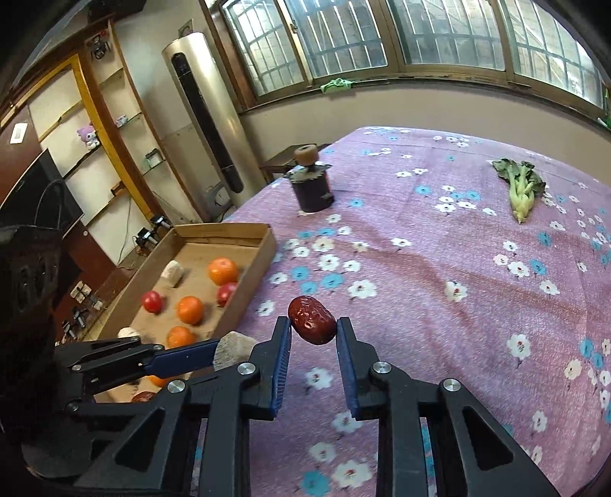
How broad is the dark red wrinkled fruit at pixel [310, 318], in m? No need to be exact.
0.02 m

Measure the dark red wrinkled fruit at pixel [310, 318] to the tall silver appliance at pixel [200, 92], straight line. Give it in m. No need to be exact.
1.92 m

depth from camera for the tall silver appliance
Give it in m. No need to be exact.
1.26 m

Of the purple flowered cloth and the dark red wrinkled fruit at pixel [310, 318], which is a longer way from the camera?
the purple flowered cloth

